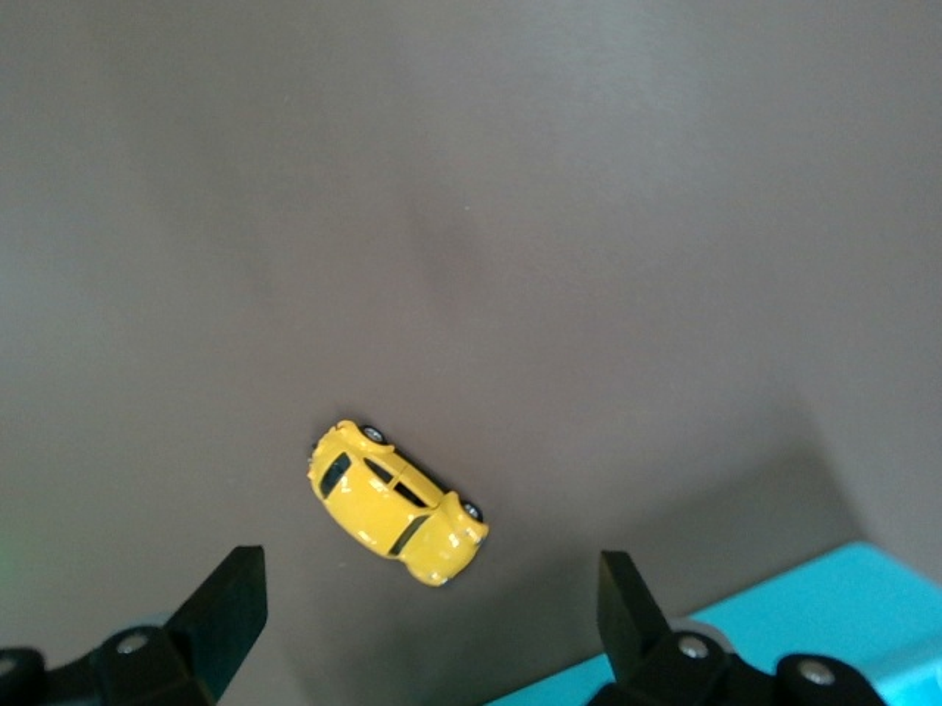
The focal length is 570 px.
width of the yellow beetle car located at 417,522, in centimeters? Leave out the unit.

4.7

